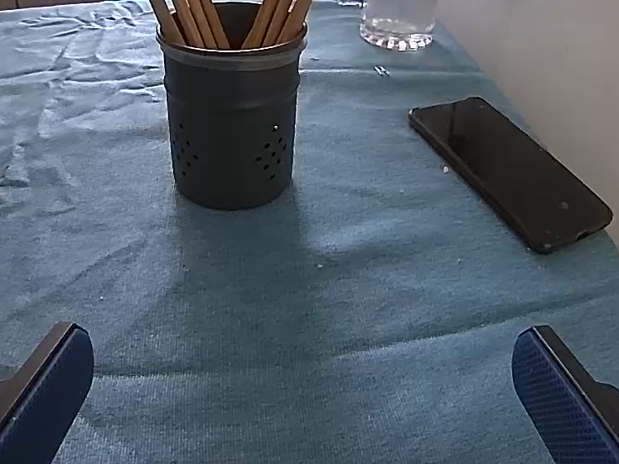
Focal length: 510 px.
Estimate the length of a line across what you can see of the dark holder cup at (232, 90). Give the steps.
Actual span ≈ 12.3 cm
Edges: (232, 2), (232, 209)
Span in pixels = 209 − 2 = 207 px
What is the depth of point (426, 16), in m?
0.494
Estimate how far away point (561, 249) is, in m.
0.280
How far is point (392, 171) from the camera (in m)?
0.334
